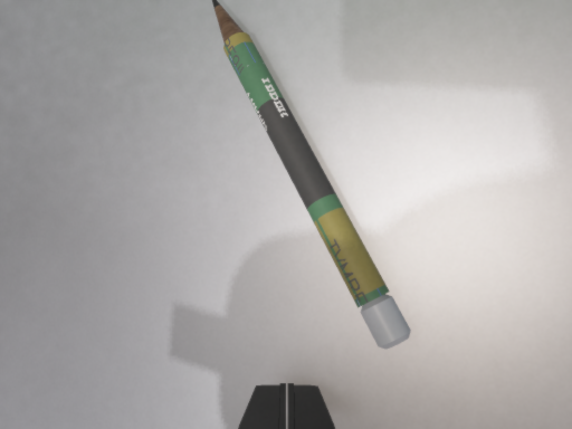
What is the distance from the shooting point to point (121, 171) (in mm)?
120

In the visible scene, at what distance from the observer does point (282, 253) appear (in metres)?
0.098

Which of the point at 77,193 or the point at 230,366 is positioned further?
the point at 77,193

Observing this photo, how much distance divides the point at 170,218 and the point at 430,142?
6.7 cm

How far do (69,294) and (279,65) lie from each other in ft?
0.290

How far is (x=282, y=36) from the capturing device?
0.102 metres

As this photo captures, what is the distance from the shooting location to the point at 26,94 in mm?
139

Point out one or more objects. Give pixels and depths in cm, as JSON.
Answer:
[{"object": "pen", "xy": [314, 188], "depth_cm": 8.8}]

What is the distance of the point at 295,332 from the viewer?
9.5 cm

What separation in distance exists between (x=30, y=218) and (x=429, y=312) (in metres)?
0.121

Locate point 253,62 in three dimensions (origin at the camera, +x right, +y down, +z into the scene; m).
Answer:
(-0.008, -0.035, 0.097)

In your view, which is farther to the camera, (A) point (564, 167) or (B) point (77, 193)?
(B) point (77, 193)

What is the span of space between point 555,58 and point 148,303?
0.106 metres

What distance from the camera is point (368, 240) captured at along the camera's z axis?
0.090m

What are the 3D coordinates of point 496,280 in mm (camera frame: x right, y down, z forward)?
(39, 12, 80)

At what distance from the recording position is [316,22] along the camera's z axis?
0.099 metres

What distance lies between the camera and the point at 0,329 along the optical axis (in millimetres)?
136

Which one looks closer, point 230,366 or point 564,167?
point 564,167
